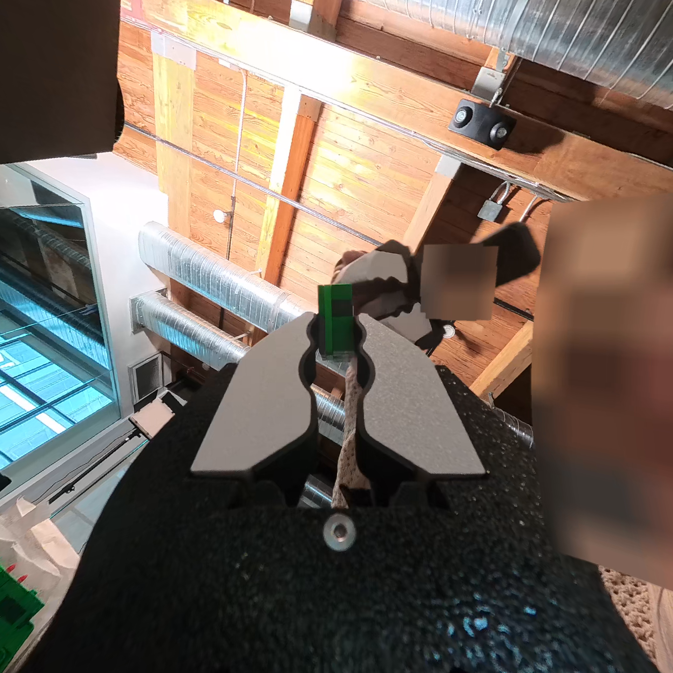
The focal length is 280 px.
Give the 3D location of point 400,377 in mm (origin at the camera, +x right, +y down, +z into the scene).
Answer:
(20, 13, 89)

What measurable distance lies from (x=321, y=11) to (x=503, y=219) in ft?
6.133

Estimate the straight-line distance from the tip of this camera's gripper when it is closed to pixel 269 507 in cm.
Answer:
9.9

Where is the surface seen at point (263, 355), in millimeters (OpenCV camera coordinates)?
(-25, 7, 99)

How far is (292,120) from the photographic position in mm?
2139

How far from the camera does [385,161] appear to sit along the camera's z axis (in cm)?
230.3

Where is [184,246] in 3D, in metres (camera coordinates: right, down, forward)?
(-1.482, -0.874, 2.754)

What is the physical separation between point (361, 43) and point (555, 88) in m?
1.323

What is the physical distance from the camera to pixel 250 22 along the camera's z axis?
1.753m

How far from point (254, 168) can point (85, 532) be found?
14.512ft

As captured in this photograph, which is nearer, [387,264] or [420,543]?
[420,543]

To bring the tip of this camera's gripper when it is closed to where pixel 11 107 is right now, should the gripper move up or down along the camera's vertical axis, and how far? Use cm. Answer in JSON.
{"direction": "up", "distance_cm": 29.1}

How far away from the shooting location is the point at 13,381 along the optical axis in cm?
395.1

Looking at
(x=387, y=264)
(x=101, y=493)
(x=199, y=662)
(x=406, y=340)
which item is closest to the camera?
(x=199, y=662)

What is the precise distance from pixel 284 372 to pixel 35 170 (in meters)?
3.624

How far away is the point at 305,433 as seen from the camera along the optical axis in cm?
7.1

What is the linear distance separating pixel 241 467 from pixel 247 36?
8.713ft

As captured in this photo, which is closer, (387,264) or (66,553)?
(387,264)

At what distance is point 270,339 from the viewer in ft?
0.349

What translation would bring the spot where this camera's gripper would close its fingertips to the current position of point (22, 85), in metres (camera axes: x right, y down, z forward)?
(-0.409, -0.318, 0.223)

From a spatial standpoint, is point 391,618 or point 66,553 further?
point 66,553

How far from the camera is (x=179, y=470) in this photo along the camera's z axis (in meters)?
0.063

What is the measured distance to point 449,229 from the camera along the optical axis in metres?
2.369

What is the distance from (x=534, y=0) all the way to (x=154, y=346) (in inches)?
174.68

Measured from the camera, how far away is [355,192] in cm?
251.0

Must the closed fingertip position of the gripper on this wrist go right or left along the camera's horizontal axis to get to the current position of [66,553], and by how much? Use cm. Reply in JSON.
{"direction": "left", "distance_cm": 40.5}

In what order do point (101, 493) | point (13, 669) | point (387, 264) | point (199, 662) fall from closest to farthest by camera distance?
1. point (199, 662)
2. point (387, 264)
3. point (13, 669)
4. point (101, 493)
